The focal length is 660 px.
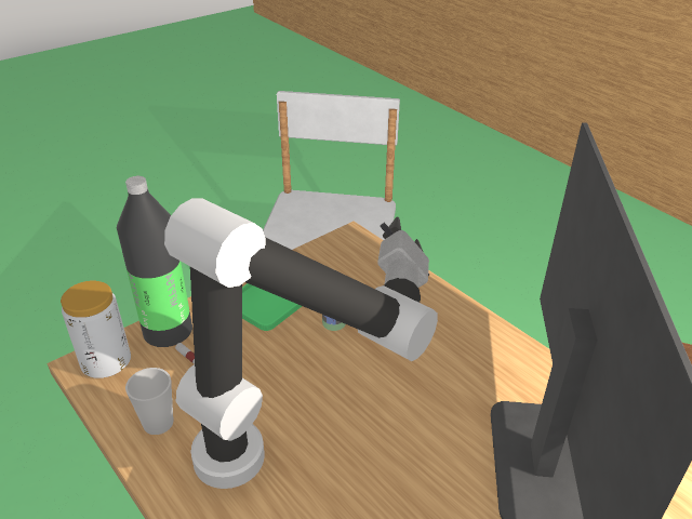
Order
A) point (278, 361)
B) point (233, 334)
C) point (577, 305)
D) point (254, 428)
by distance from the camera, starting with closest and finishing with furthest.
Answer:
1. point (233, 334)
2. point (577, 305)
3. point (254, 428)
4. point (278, 361)

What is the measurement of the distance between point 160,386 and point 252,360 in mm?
175

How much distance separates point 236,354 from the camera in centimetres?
83.0

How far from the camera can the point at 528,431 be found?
3.284ft

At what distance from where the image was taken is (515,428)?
1.006 m

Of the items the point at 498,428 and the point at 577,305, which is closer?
the point at 577,305

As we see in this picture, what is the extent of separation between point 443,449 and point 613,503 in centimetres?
32.9

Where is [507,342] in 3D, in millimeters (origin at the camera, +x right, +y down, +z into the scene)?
(288, 147, 1171)

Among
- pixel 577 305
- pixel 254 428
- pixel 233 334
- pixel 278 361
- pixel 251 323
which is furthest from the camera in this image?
pixel 251 323

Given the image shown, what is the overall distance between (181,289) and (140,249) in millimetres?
119

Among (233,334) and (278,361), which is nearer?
(233,334)

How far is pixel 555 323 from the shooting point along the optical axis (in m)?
0.992

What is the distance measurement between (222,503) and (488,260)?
7.114 ft

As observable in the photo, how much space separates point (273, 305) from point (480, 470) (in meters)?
0.492

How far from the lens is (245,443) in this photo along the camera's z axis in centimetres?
93.9

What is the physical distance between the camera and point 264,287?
79.2 centimetres

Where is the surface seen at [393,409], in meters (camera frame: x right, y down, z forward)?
(0.075, 0.239, 1.048)

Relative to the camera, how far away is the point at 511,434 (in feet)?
3.273

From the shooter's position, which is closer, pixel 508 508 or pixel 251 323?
pixel 508 508

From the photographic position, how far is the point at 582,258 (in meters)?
0.869

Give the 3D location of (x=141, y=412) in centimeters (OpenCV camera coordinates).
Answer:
(-30.2, 22.5, 96.7)

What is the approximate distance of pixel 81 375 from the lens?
1102 millimetres

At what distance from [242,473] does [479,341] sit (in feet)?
1.590
